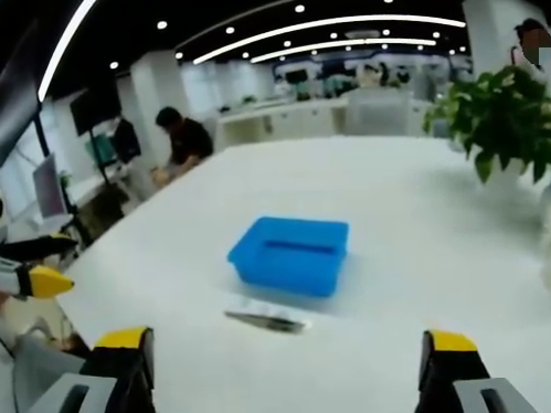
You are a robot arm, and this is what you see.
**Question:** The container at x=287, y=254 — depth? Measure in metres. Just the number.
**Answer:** 0.4

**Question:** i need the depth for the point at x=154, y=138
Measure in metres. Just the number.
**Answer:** 3.7

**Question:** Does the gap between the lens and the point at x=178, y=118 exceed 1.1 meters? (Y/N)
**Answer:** Y.

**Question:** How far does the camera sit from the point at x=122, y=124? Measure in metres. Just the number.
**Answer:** 2.1

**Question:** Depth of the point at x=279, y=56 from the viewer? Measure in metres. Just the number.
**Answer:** 5.2

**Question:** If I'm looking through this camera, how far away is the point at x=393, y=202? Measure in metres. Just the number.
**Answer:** 0.5

